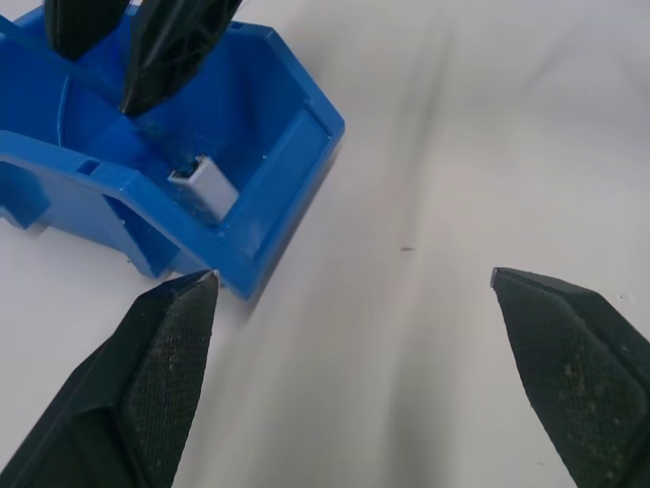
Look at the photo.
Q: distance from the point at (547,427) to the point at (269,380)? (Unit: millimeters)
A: ~120 mm
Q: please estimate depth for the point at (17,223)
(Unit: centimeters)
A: ~20.6 cm
